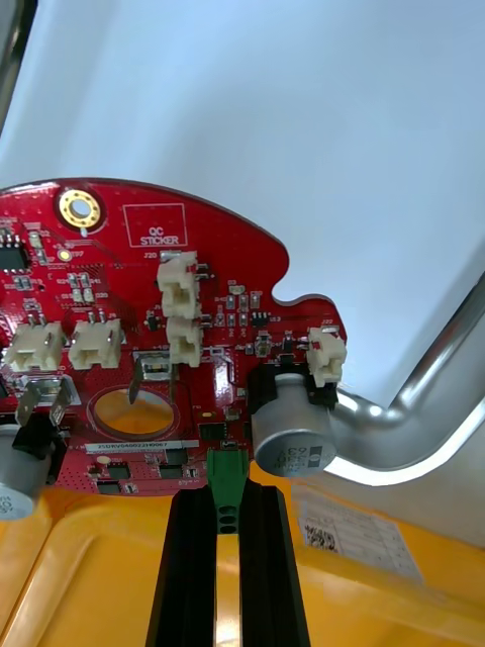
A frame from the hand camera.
Give the 3D distance separating the spot at x=74, y=428 and the board at pixel x=152, y=333. Report lengths in m.
0.040 meters

Looking at this photo, what's the depth of the spot at x=74, y=428 (m)?
0.109 meters

is the board at pixel x=152, y=333 closer than 0.04 meters to the camera
no

